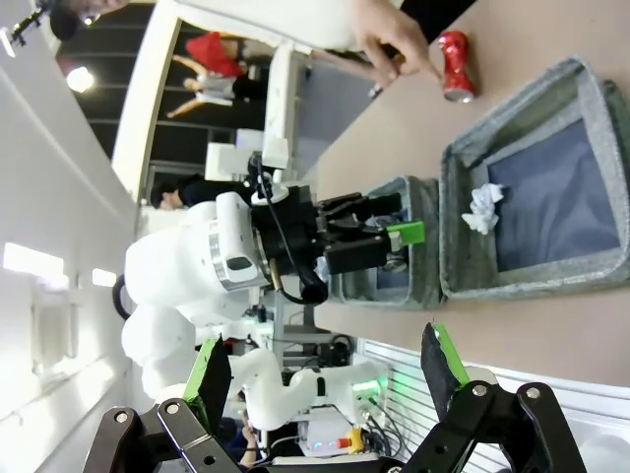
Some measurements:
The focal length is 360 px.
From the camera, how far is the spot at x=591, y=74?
0.24 m
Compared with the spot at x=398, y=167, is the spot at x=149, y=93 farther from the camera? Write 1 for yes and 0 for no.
1
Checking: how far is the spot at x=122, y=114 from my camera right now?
5.00 m
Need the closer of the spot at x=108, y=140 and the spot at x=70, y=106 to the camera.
the spot at x=70, y=106
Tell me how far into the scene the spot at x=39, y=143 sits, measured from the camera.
2.20 m
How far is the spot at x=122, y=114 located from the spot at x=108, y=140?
0.47 m
